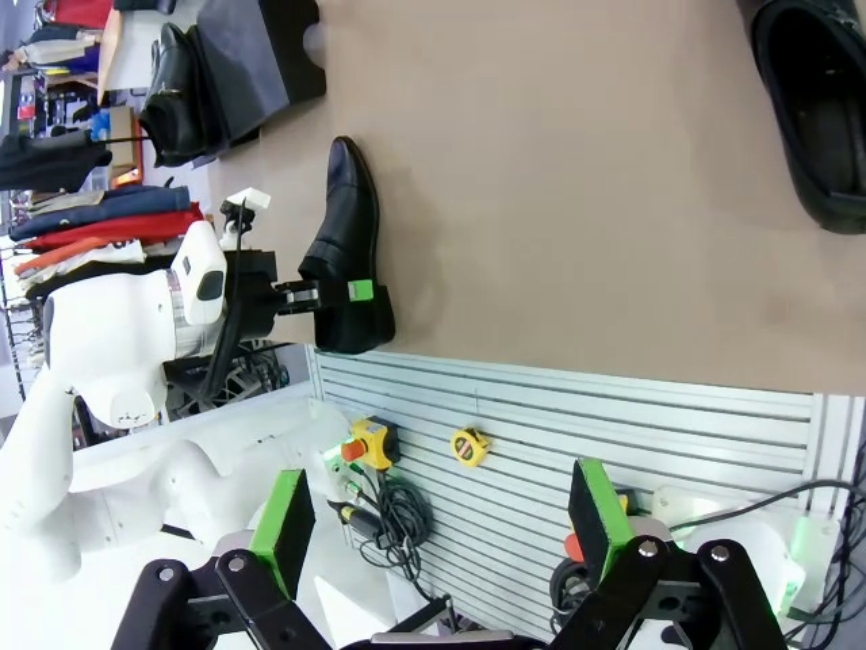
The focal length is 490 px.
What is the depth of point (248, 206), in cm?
44.7
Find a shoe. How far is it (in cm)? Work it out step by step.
Location: (341, 253)
Edge pixels: (309, 250), (377, 241)
Apparent size = √((377 − 309)² + (250 − 241)²) = 69 px
Actual size ≈ 8.5 cm
Distance = focal length × actual size / apparent size = 490 × 8.5 / 69 = 60.4 cm
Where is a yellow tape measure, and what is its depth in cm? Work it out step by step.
Location: (470, 446)
Edge pixels: (456, 432), (482, 458)
Apparent size = √((482 − 456)² + (458 − 432)²) = 37 px
Actual size ≈ 5.9 cm
Distance = focal length × actual size / apparent size = 490 × 5.9 / 37 = 78.1 cm
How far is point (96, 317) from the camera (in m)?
0.355
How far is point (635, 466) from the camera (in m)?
0.567
